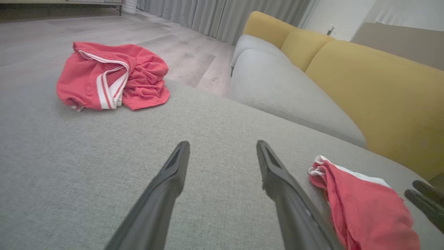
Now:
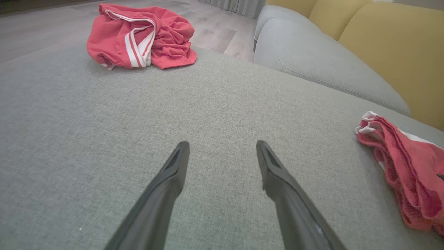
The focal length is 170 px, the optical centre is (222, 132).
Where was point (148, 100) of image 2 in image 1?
[115, 146]
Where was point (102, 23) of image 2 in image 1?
[75, 63]
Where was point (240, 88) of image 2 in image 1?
[208, 130]
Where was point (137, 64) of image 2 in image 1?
[107, 106]
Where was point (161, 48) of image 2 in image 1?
[133, 88]
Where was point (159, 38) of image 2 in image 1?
[132, 79]
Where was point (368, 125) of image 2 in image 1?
[317, 168]
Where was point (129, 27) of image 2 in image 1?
[102, 68]
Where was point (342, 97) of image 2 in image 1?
[302, 134]
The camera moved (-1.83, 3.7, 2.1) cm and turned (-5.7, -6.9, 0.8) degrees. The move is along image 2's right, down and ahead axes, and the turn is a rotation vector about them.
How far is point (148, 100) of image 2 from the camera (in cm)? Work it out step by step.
Match in image 1: (115, 146)
Lens distortion: small
Corrected for the turn = (115, 146) rotated by (5.7, 6.9, -0.8) degrees = (142, 130)
Parallax in y = 130 - 100 = 30 px
Pixels from centre = 130 - 132 = -2 px
Depth = (focal length * move down - pixels from centre * move ahead) / parallax = (170 * 3.7 - (-2) * 2.1) / 30 = (629 - (-4.2)) / 30 = 633.2 / 30 = 21.1 cm
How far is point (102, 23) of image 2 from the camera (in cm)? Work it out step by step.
Match in image 1: (75, 63)
Lens distortion: too large to triangulate
Estimated depth: about 25.7 cm
